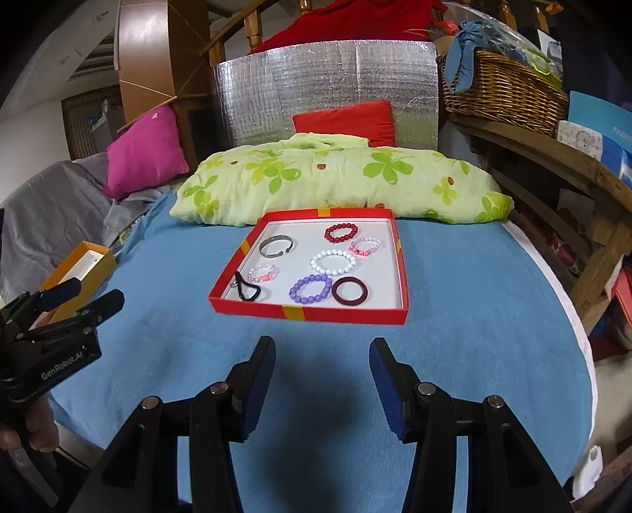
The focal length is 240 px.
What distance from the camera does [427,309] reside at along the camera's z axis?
298 millimetres

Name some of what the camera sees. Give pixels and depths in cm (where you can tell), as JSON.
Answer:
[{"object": "red bead bracelet", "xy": [342, 232]}, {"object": "green flowered pillow", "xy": [340, 182], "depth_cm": 45.2}, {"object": "silver bangle", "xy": [277, 246]}, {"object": "red tray", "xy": [312, 314], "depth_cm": 29.1}, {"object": "white bead bracelet", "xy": [333, 263]}, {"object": "purple bead bracelet", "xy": [311, 288]}]

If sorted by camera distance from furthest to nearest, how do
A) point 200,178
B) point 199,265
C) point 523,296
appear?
point 200,178
point 199,265
point 523,296

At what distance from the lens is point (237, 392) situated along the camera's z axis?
0.074 metres

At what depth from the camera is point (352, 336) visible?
0.280 metres

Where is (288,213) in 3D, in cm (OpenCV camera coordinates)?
(-6.7, -13.7, 50.0)

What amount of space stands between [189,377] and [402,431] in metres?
0.277

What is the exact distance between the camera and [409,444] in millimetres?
176

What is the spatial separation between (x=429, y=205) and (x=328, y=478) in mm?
476

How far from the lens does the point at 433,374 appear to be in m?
0.226

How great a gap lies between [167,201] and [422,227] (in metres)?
0.762

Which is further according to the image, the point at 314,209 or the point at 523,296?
the point at 314,209

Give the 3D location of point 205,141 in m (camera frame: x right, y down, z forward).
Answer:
(-0.547, -0.652, 0.931)

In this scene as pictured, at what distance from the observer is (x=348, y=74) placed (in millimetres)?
729

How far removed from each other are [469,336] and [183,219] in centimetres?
65.2

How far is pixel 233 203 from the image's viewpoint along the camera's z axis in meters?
0.502

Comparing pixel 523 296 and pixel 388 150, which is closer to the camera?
pixel 523 296

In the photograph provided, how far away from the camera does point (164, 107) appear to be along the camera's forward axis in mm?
658
